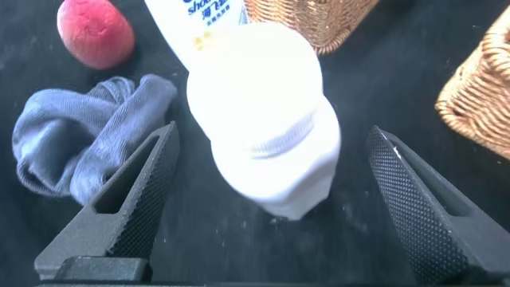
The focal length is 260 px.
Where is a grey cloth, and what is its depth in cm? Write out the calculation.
Location: (80, 131)
Edge pixels: (24, 185), (127, 80)
Apparent size = sqrt((127 - 24)**2 + (185 - 80)**2) = 147 px
True size ~ 11.5 cm
Distance from the camera = focal length * true size / apparent size = 260 * 11.5 / 147 = 20.3 cm
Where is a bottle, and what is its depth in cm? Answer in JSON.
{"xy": [263, 112], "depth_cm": 6.9}
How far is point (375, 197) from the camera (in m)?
0.191
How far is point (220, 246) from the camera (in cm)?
20.4
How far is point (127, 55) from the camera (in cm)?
28.9
